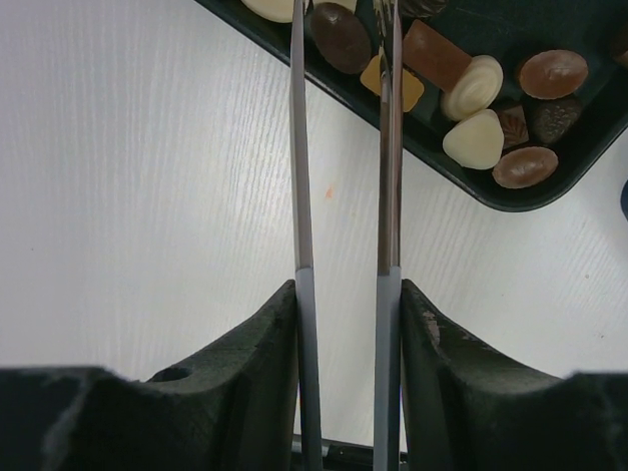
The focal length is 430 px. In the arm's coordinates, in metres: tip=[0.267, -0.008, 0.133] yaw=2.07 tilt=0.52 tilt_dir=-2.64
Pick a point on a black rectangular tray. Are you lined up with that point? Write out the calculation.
Black rectangular tray: pixel (506, 24)
Going straight down, the gripper lands at: (351, 190)
Offset right in the image ≈ 0.083 m
Offset up in the image ≈ 0.092 m
Image right, in the arm's axes = (cos(yaw), sin(yaw)) = (cos(2.07), sin(2.07)) = (-0.479, 0.878)
Image up, in the arm's axes = (-sin(yaw), cos(yaw)) = (-0.878, -0.479)
Move = offset right * image right + offset up * image up = 0.083 * (-0.479, 0.878) + 0.092 * (-0.878, -0.479) = (-0.121, 0.029) m
Target = tip + move = (0.267, -0.008) + (-0.121, 0.029) = (0.146, 0.021) m
Length of the move = sqrt((-0.121)^2 + 0.029^2) = 0.124 m
Lined up (within 0.02 m)? 0.124 >= 0.02, so no
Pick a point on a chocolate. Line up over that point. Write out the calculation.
Chocolate: pixel (341, 37)
Going straight down, the gripper lands at: (351, 190)
Offset right in the image ≈ -0.004 m
Offset up in the image ≈ 0.084 m
Image right, in the arm's axes = (cos(yaw), sin(yaw)) = (cos(2.07), sin(2.07)) = (-0.479, 0.878)
Image up, in the arm's axes = (-sin(yaw), cos(yaw)) = (-0.878, -0.479)
Move = offset right * image right + offset up * image up = -0.004 * (-0.479, 0.878) + 0.084 * (-0.878, -0.479) = (-0.072, -0.044) m
Target = tip + move = (0.267, -0.008) + (-0.072, -0.044) = (0.195, -0.052) m
Length of the move = sqrt((-0.072)^2 + (-0.044)^2) = 0.084 m
Lined up already (within 0.02 m)? 0.084 >= 0.02, so no
